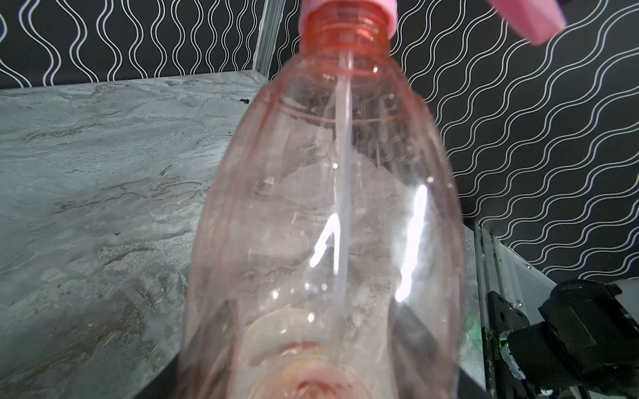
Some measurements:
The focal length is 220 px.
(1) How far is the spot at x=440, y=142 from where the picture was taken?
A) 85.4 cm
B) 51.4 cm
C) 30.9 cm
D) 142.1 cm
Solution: B) 51.4 cm
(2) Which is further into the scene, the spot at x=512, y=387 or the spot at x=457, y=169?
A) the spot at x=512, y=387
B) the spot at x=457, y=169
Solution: B) the spot at x=457, y=169
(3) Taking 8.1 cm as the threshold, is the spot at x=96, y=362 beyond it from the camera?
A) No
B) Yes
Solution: B) Yes
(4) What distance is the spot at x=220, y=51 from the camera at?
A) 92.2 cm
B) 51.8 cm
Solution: B) 51.8 cm
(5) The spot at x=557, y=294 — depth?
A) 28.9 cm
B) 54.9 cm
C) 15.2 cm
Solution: A) 28.9 cm
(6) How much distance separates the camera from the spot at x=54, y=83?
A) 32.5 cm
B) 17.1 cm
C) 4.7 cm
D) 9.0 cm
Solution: A) 32.5 cm
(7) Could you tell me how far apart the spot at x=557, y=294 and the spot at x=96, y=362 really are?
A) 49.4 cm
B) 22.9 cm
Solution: A) 49.4 cm
